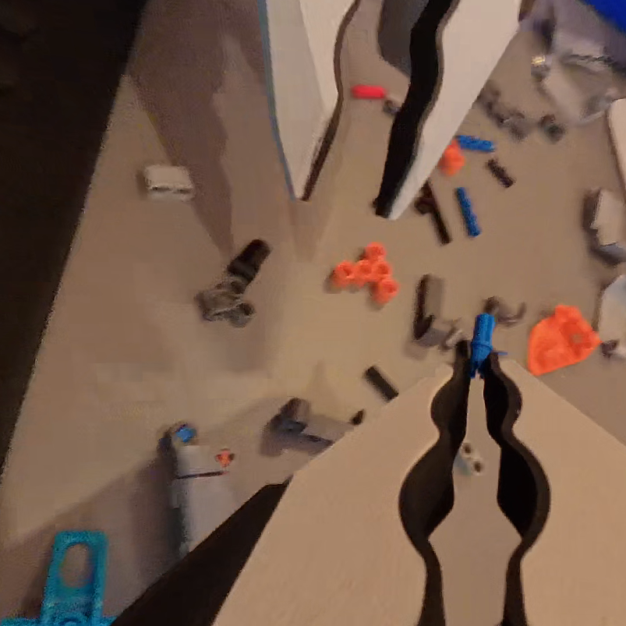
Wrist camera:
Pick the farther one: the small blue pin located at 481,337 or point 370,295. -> Point 370,295
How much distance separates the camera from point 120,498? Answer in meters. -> 0.191 m
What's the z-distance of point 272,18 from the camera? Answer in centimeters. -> 16.9 cm
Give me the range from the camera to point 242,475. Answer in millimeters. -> 206 mm
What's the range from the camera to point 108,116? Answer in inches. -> 9.5 in
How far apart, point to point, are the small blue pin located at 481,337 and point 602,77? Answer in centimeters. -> 33.8 cm
